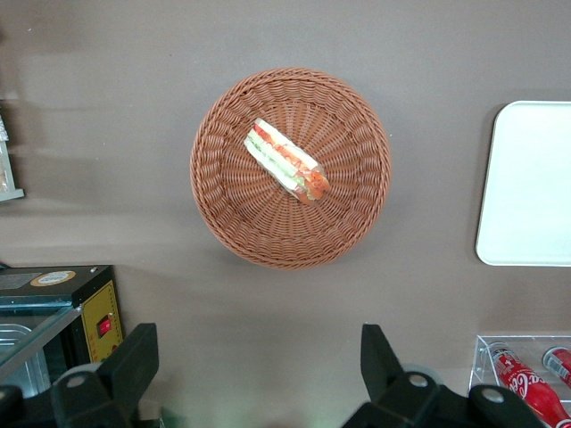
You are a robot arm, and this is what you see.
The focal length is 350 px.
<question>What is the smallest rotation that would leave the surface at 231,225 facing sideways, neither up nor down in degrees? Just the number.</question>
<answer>34</answer>
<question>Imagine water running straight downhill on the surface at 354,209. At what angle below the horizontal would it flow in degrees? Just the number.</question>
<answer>47</answer>
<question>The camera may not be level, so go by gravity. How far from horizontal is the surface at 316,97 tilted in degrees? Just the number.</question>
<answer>55</answer>
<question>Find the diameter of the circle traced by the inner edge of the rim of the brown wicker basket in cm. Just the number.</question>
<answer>27</answer>
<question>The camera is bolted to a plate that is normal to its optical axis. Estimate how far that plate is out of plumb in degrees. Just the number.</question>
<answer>77</answer>
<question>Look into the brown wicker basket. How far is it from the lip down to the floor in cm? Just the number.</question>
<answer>4</answer>
